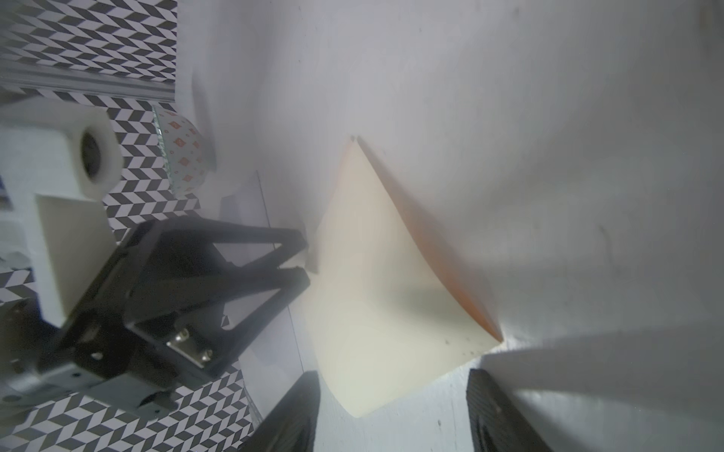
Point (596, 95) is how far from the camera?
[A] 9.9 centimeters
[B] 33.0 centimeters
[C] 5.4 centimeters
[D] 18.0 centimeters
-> [C] 5.4 centimeters
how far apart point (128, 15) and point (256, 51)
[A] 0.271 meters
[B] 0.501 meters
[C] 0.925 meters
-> [B] 0.501 meters
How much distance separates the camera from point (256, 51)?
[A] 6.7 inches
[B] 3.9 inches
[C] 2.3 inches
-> [A] 6.7 inches
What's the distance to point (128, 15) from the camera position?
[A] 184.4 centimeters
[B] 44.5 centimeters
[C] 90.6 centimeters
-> [B] 44.5 centimeters
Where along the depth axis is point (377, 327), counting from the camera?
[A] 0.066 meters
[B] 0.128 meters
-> [B] 0.128 meters
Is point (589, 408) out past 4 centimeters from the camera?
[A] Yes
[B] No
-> [A] Yes
